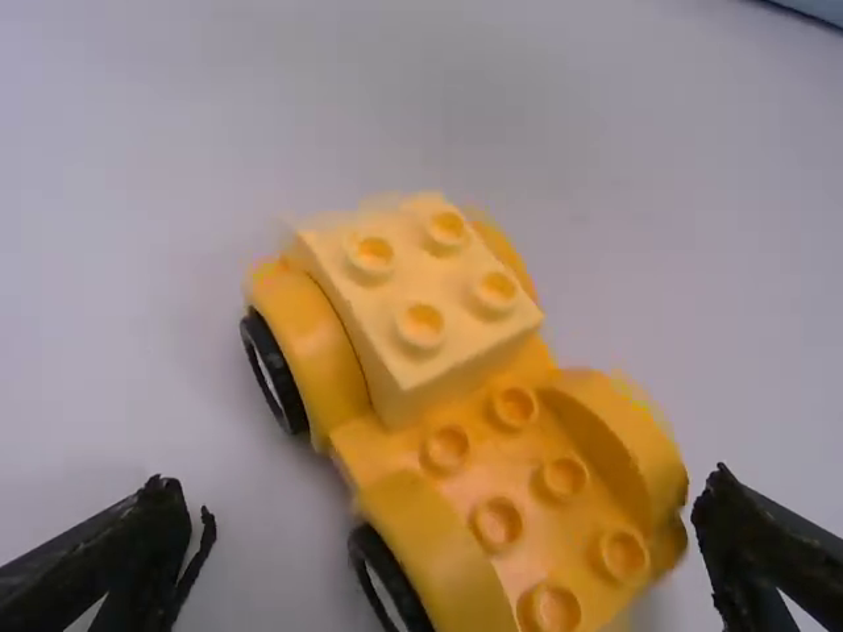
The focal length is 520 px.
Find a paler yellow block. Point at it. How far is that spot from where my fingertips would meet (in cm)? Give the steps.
Where the fingertips would meet: at (435, 507), depth ≈ 9.5 cm
Paler yellow block: at (415, 310), depth ≈ 9.1 cm
Forward = object depth − fingertip depth = 9.1 − 9.5 = -0.4 cm
Right of the fingertips ≈ -0.4 cm
Down from the fingertips ≈ -3.6 cm
Distance = √(forward² + right² + down²) = √((-0.4)² + (-0.4)² + (-3.6)²) = 3.6 cm
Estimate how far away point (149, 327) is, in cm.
12.0
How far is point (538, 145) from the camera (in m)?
0.19
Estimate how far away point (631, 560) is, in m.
0.09
